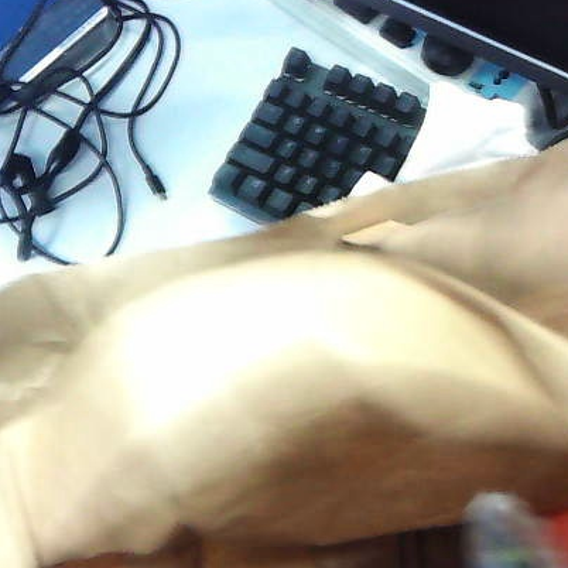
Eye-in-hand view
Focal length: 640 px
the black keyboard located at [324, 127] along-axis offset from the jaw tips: 42 cm
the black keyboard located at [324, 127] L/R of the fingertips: Right
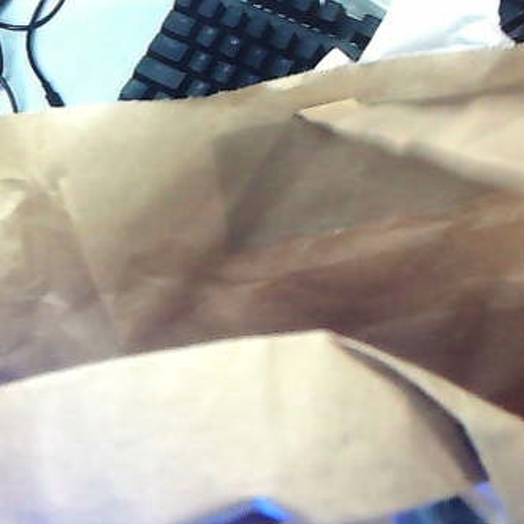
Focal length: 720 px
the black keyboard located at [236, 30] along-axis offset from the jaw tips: 42 cm
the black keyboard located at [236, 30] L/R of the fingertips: Right
